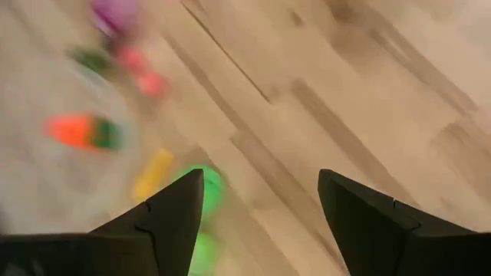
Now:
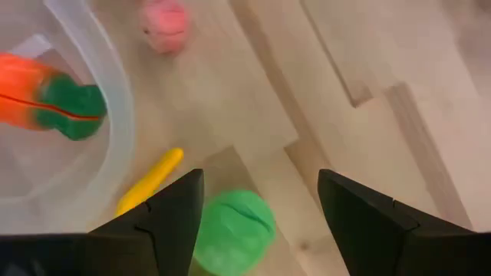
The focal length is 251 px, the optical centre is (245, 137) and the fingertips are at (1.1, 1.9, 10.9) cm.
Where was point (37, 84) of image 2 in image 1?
[95, 126]
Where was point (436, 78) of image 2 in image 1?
[324, 72]
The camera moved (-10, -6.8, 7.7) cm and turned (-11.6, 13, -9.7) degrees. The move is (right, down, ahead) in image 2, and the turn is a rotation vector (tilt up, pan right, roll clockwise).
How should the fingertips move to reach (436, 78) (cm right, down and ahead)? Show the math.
In image 1: (324, 72)
Lens distortion: small
With the camera's turn undone = (324, 72) rotated by (11.6, -13, 9.7) degrees = (282, 29)
Shift in x = 282 - 436 = -154 px
Pixels from centre = 282 - 245 = 37 px
Depth = (focal length * move right - pixels from centre * move ahead) / shift = (251 * (-10) - 37 * 7.7) / (-154) = (-2510 - 284.9) / (-154) = -2794.9 / (-154) = 18.1 cm
Right of the camera ~ 14.0 cm
Down from the camera ~ -4.3 cm
Offset = (right, down, depth) - fingertips = (14.0, -4.3, 18.1) - (1.1, 1.9, 10.9) = (12.9, -6.2, 7.2) cm
Would the fingertips close on that exact spot? no
